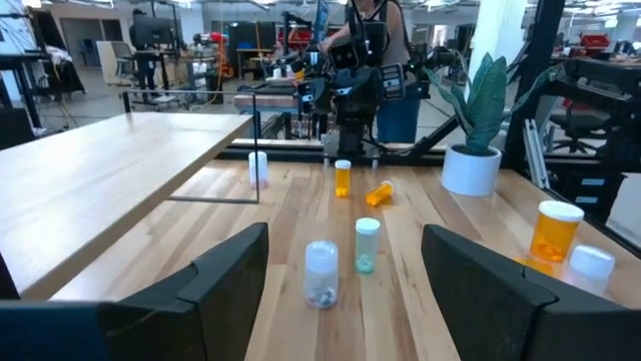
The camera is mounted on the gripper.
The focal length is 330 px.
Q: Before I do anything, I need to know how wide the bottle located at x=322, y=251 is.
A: 3.2 cm
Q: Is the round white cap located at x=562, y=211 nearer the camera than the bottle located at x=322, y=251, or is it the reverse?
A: the bottle
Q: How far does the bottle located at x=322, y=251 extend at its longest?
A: 6.8 cm
